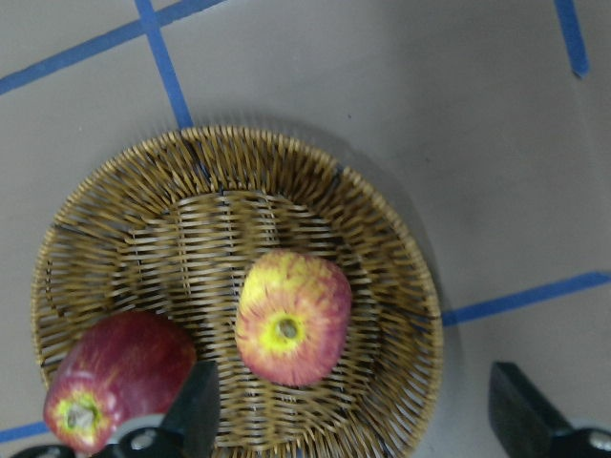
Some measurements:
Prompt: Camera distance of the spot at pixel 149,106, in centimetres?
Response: 28.9

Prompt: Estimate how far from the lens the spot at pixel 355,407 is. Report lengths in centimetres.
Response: 29.0

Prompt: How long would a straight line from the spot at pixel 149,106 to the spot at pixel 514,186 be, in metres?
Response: 0.237

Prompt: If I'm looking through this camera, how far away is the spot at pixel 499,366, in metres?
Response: 0.140

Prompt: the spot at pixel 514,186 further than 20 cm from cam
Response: Yes.

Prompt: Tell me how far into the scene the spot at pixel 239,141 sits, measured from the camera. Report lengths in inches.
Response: 9.7

